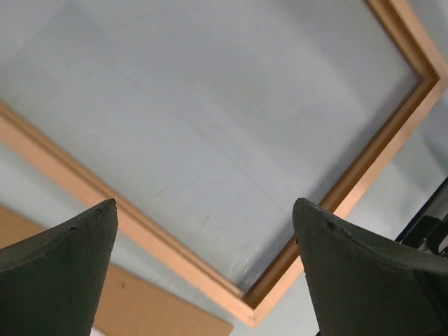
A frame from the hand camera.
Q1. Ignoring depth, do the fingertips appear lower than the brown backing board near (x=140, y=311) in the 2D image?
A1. No

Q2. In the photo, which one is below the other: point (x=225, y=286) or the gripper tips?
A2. Point (x=225, y=286)

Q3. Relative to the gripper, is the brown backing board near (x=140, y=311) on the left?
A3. Yes

